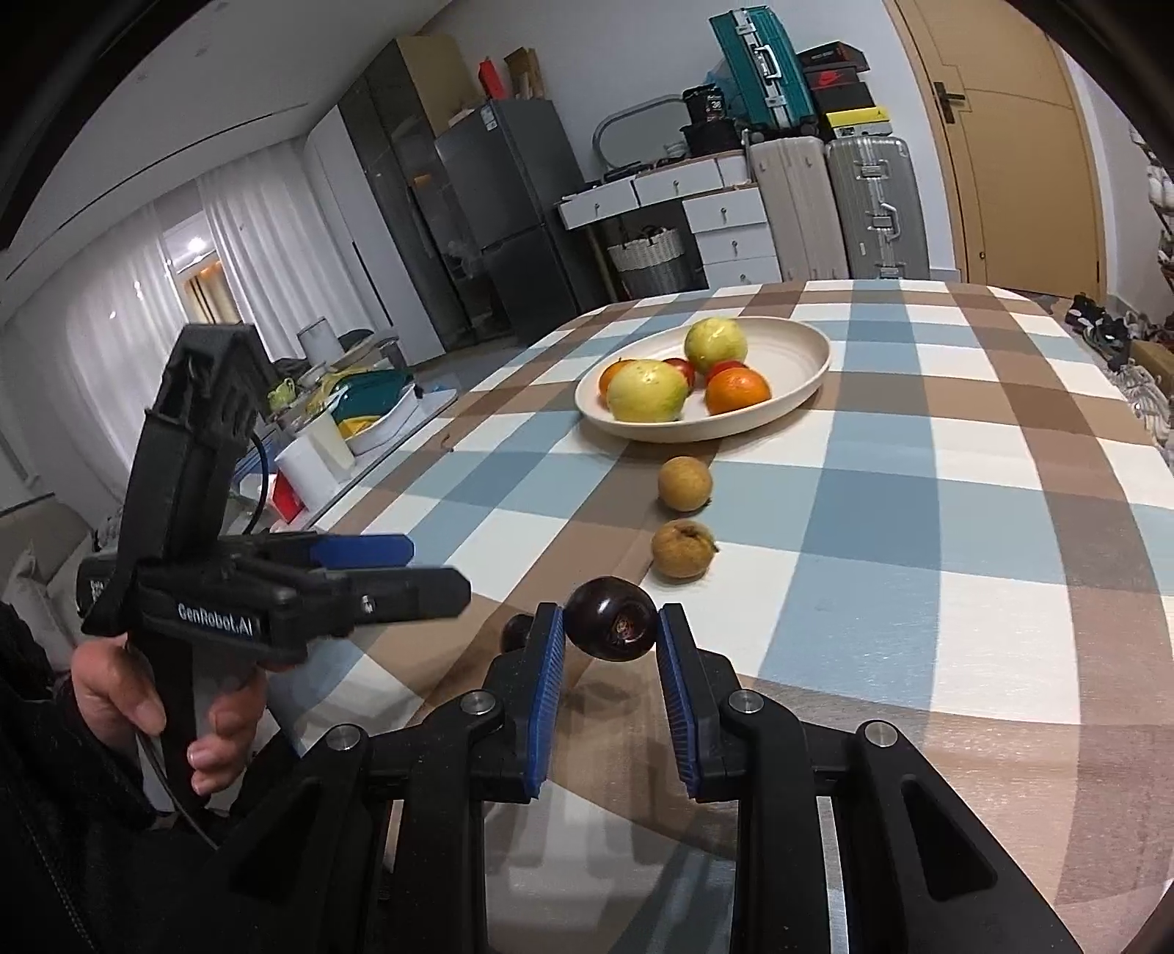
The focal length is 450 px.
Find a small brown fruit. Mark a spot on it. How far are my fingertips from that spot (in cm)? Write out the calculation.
Where the fingertips would meet: pixel (612, 632), depth ≈ 12.9 cm
Small brown fruit: pixel (682, 544), depth ≈ 18.3 cm
Forward = object depth − fingertip depth = 18.3 − 12.9 = 5.4 cm
Right of the fingertips ≈ 2.9 cm
Down from the fingertips ≈ -2.2 cm
Straight-line distance = √(forward² + right² + down²) = √(5.4² + 2.9² + (-2.2)²) = 6.5 cm
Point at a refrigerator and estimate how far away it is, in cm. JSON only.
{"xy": [507, 157], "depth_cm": 168.7}
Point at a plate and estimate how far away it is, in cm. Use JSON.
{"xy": [789, 352], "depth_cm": 33.3}
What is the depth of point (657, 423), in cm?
25.4
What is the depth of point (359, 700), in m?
0.193
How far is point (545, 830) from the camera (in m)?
0.124
